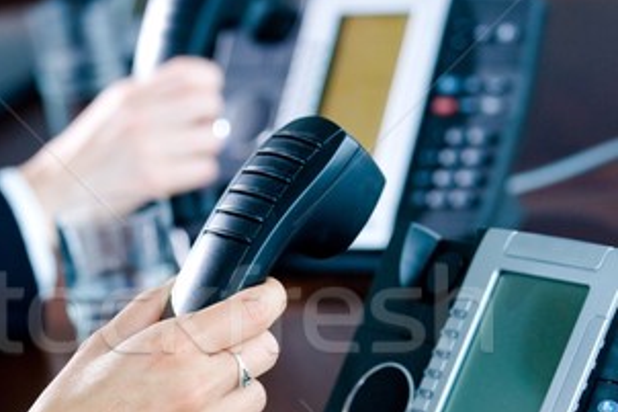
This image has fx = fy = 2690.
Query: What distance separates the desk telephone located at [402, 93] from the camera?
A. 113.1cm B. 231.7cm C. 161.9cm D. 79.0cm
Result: C. 161.9cm
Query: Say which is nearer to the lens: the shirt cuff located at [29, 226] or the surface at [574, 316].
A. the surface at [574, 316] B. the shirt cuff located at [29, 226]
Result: A. the surface at [574, 316]
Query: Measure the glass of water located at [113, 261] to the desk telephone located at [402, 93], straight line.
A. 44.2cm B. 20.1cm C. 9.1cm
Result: B. 20.1cm
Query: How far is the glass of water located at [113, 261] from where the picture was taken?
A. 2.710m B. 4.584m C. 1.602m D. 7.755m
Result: C. 1.602m
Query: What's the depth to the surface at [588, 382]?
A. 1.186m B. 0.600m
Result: A. 1.186m
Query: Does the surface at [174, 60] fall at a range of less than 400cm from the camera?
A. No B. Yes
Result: B. Yes
